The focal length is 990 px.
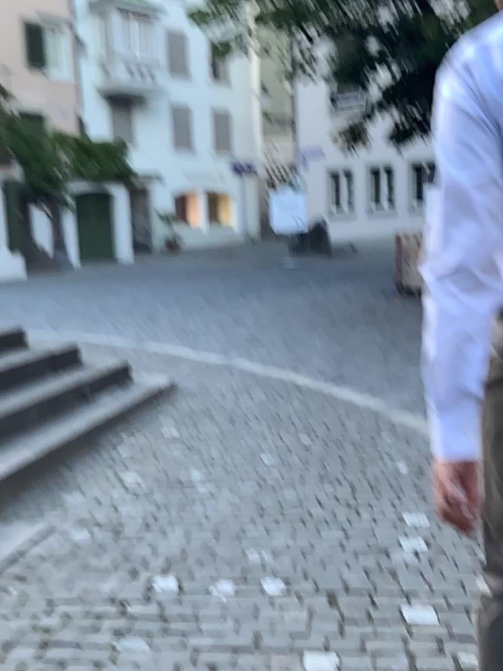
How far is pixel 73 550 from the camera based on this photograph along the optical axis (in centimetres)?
374

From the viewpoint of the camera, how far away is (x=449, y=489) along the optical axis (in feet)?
4.79

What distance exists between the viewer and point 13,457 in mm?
4659

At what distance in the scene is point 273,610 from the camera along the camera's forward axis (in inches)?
123

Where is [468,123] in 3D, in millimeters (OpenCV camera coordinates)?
(344, -335, 1601)

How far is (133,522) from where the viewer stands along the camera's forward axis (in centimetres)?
406

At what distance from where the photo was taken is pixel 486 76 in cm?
160

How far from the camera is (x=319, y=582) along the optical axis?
11.0ft

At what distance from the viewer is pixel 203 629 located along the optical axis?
3002 mm

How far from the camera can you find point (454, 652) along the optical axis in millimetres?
2811

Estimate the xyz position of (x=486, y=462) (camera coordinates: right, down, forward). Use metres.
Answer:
(0.40, 0.22, 1.68)
